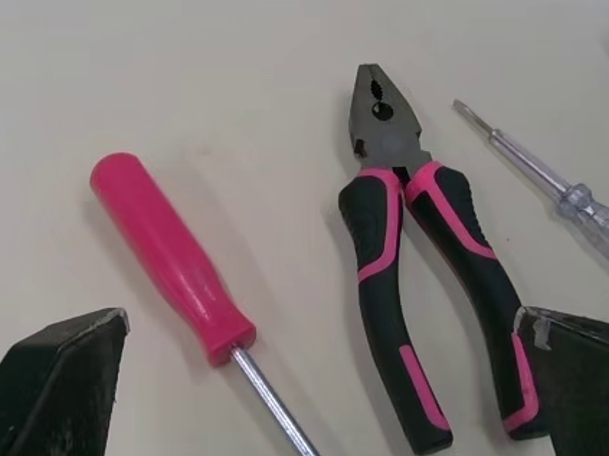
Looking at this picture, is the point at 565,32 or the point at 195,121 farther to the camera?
the point at 565,32

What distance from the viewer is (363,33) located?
0.268 m

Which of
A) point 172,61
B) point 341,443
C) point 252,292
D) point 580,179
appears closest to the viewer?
point 341,443

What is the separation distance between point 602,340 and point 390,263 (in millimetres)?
111

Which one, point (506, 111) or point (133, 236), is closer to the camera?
point (133, 236)

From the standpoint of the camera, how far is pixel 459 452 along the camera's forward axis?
171 mm

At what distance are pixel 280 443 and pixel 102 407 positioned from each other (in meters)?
0.097

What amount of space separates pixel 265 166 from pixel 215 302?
0.069 metres

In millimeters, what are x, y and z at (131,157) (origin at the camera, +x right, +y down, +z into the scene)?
(-61, -25, 199)

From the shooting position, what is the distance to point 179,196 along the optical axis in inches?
8.55

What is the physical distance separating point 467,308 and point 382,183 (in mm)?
53

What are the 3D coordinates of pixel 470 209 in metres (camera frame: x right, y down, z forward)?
(0.058, -0.006, 0.201)

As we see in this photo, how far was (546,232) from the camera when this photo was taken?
0.215 m

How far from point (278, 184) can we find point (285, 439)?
0.097 m

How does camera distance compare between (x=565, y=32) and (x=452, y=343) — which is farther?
(x=565, y=32)

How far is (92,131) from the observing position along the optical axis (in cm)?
23.1

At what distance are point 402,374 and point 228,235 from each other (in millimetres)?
81

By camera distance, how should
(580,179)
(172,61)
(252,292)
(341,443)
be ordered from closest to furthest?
(341,443) < (252,292) < (580,179) < (172,61)

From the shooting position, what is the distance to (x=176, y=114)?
0.781 ft

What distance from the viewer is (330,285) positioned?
7.88 inches

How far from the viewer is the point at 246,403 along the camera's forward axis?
0.177m

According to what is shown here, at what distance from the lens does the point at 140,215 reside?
0.621 feet

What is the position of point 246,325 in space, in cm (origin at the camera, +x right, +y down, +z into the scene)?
(-1.8, 3.1, 17.5)
